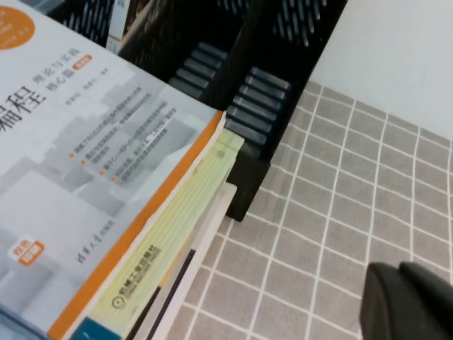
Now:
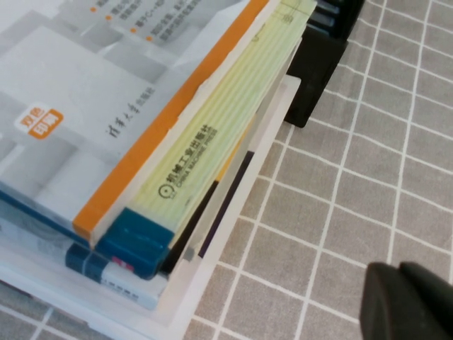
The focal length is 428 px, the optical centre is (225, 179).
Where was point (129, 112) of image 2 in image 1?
[94, 241]
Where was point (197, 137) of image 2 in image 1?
[145, 256]
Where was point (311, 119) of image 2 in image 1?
[248, 214]
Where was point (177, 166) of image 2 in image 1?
[127, 280]
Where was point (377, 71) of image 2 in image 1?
[304, 171]
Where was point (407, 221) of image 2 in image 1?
[322, 306]
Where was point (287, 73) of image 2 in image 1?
[226, 181]
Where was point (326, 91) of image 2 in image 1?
[262, 189]
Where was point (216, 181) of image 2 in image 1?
[159, 287]
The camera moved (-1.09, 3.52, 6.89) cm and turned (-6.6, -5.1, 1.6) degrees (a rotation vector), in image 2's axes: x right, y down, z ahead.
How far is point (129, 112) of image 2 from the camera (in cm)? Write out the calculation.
Match in image 1: (94, 241)
Lens distortion: small
Corrected for the turn = (94, 241) rotated by (6.6, 5.1, -1.6) degrees = (137, 193)
Shift in y = 193 − 112 = 81 px
Pixels from centre = 193 − 179 = 14 px
Depth = (focal length × move down − pixels from centre × move ahead) ÷ shift = (428 × 3.52 − 14 × 6.89) ÷ 81 = (1506.56 − 96.46) ÷ 81 = 1410.1 ÷ 81 = 17.4 cm
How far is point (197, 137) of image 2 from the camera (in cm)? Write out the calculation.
Match in image 1: (145, 256)
Lens distortion: small
Corrected for the turn = (145, 256) rotated by (6.6, 5.1, -1.6) degrees = (186, 207)
Shift in y = 207 − 137 = 70 px
Pixels from centre = 207 − 179 = 28 px
Depth = (focal length × move down − pixels from centre × move ahead) ÷ shift = (428 × 3.52 − 28 × 6.89) ÷ 70 = (1506.56 − 192.92) ÷ 70 = 1313.64 ÷ 70 = 18.8 cm
